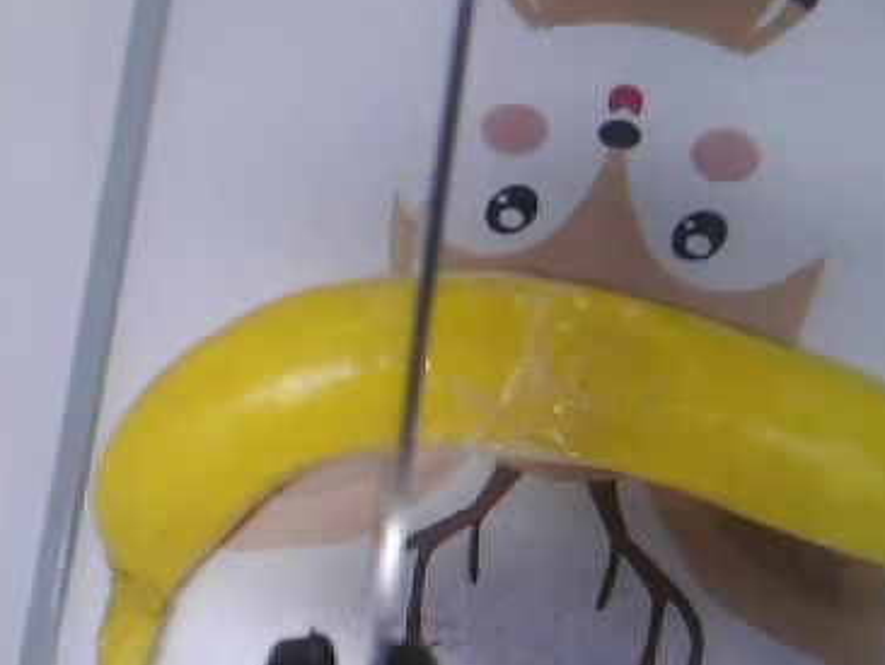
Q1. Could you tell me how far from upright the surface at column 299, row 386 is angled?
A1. approximately 83°

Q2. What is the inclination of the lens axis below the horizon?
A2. approximately 83°

